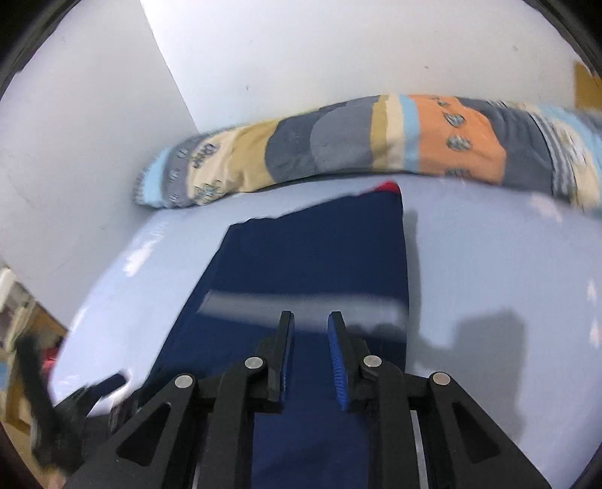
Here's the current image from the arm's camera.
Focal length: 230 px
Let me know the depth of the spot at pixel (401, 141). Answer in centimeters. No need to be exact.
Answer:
Approximately 33 centimeters.
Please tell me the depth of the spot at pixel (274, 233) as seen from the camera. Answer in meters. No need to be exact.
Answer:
The spot at pixel (274, 233) sits about 0.27 meters away.
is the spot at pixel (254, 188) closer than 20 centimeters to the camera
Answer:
no
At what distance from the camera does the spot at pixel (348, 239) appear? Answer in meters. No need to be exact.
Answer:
0.23 meters or so.
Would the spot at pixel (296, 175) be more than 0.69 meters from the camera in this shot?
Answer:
no
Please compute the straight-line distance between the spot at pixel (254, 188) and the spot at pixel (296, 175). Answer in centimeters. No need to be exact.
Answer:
I get 11 centimeters.
